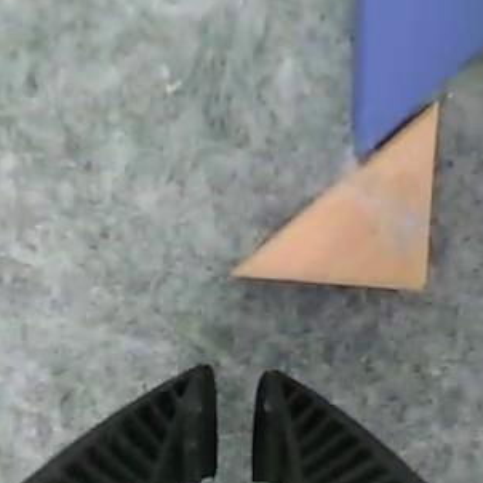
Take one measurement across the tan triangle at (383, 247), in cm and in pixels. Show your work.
Actual span ~ 2.4 cm
Endpoints: (333, 185), (418, 290)
Span in pixels = sqrt((418 - 333)**2 + (290 - 185)**2) = 135 px
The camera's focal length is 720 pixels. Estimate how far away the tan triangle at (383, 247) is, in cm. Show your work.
Distance = focal length * actual span / span in pixels = 720 * 2.4 / 135 = 12.8 cm
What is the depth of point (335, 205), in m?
0.130
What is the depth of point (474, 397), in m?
0.145
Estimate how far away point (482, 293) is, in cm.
14.3
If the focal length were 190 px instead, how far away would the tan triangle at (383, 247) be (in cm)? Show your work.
Distance = focal length * actual span / span in pixels = 190 * 2.4 / 135 = 3.4 cm
